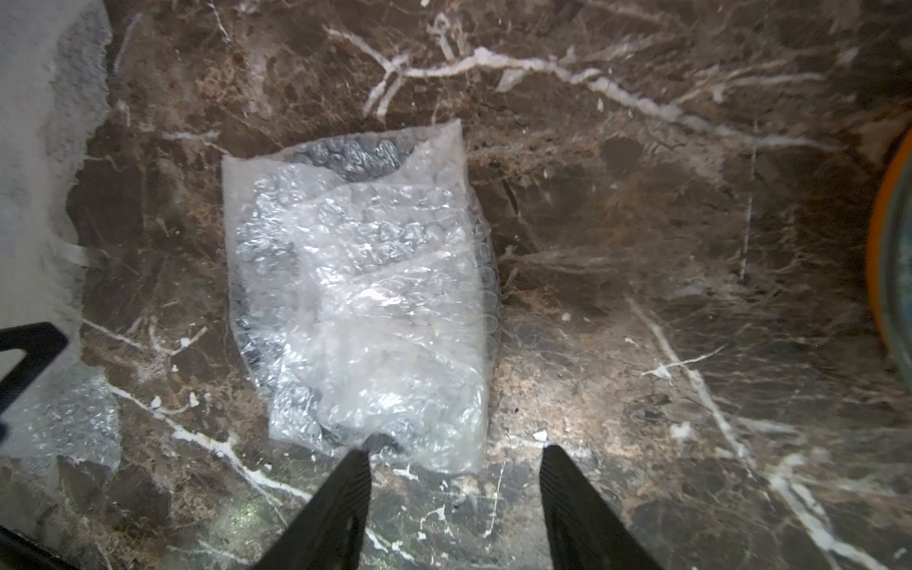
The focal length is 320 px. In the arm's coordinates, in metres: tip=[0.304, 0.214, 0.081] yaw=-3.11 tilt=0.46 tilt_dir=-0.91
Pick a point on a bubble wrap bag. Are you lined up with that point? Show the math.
Bubble wrap bag: at (362, 266)
Spot straight below the gripper: (485, 398)
Error right in the image ≈ -0.058 m
Error up in the image ≈ 0.053 m
Image right, in the arm's axes = (cos(yaw), sin(yaw)) = (cos(-3.11), sin(-3.11)) = (-1.000, -0.032)
Image up, in the arm's axes = (-sin(yaw), cos(yaw)) = (0.032, -1.000)
Move = error right × image right + error up × image up = -0.058 × (-1.000, -0.032) + 0.053 × (0.032, -1.000) = (0.060, -0.051) m
Goal = tip + move = (0.304, 0.214) + (0.060, -0.051) = (0.364, 0.163) m
Length of the move = √(0.060² + (-0.051)²) = 0.079 m
Lined up (within 0.02 m)? 0.079 ≥ 0.02, so no
